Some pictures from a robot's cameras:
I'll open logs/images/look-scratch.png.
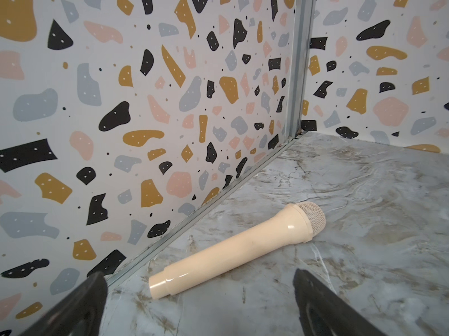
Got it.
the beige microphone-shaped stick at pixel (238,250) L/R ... Right
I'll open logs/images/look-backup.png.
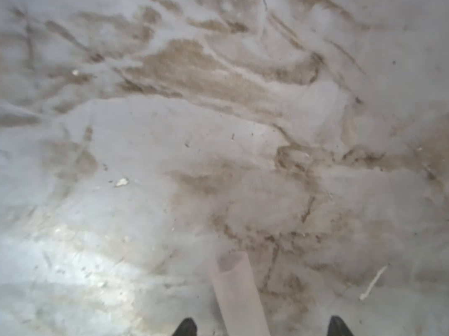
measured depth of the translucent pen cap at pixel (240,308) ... 112 mm
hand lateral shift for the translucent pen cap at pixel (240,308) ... 10 mm left
